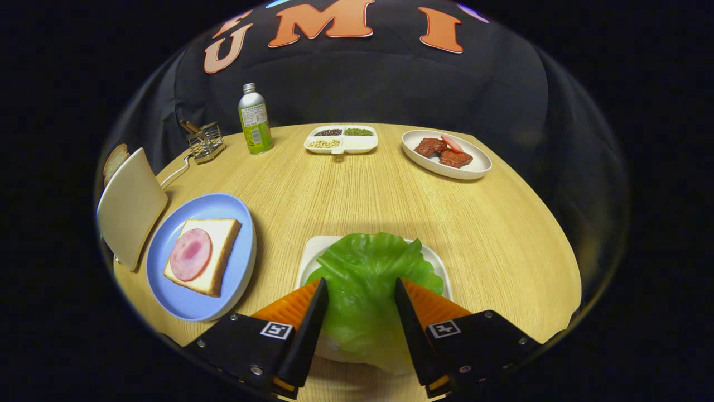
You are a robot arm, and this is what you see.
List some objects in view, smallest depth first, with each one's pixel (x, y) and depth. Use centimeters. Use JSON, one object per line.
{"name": "white bread slice", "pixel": [222, 233], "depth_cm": 16.7}
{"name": "green bottle", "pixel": [255, 125], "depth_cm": 30.9}
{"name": "brown meat piece", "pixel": [448, 157], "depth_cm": 32.3}
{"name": "white oval plate", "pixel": [481, 164], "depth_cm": 32.5}
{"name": "brown meat piece", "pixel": [427, 147], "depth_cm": 33.2}
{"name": "white divided tray", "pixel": [349, 144], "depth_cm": 36.2}

